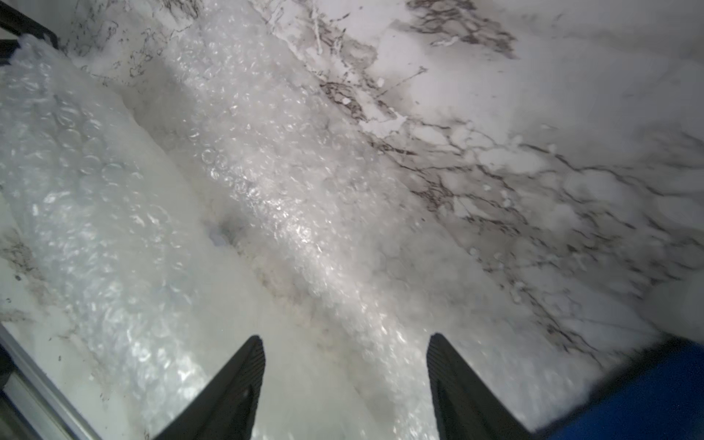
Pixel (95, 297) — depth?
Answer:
Maybe 12 centimetres.
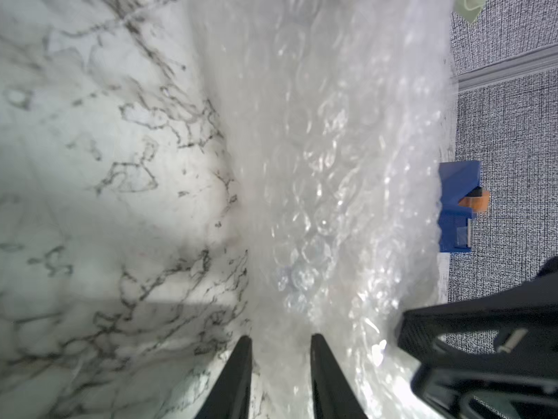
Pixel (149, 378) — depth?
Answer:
Maybe 8 centimetres.
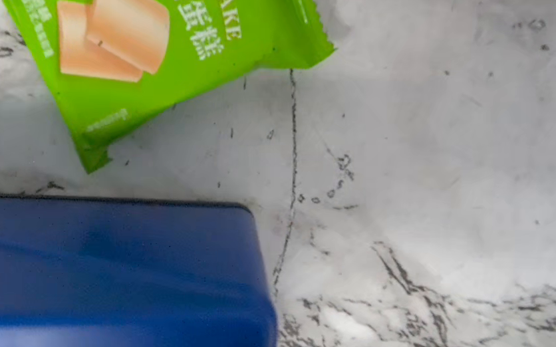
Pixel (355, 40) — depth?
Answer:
Maybe 14 centimetres.
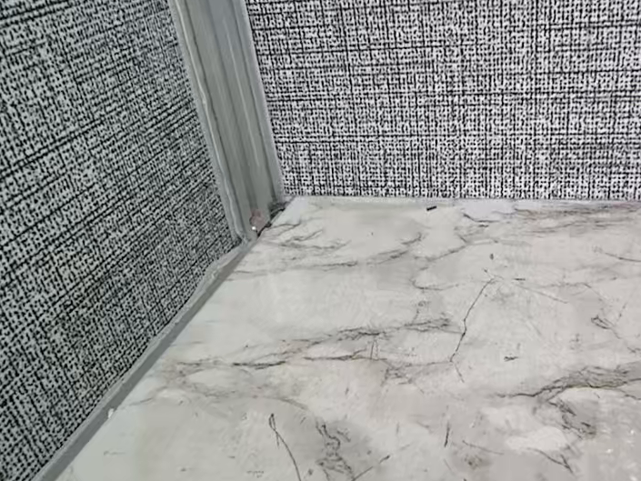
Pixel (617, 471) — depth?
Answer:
Maybe 23 centimetres.
